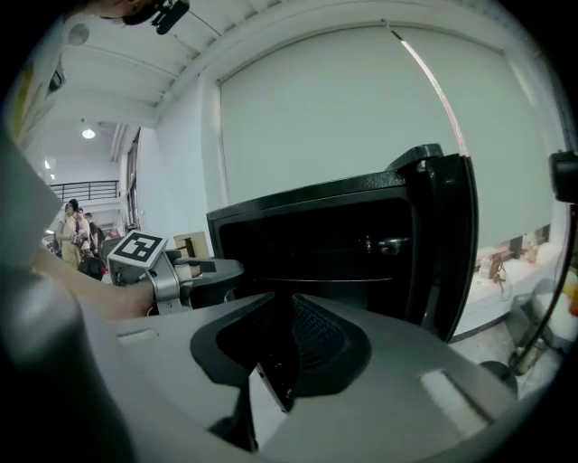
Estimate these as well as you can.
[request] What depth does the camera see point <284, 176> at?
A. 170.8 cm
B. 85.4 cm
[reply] B
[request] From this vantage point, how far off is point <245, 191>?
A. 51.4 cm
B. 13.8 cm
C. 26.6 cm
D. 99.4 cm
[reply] D
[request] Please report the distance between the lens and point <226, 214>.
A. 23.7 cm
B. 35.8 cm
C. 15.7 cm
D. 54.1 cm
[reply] A
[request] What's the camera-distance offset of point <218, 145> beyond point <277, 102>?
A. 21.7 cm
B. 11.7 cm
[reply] A
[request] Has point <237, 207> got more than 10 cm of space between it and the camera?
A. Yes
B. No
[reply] A
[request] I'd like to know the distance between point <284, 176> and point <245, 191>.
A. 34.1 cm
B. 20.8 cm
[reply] A
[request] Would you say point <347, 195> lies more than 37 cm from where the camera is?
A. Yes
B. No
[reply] B
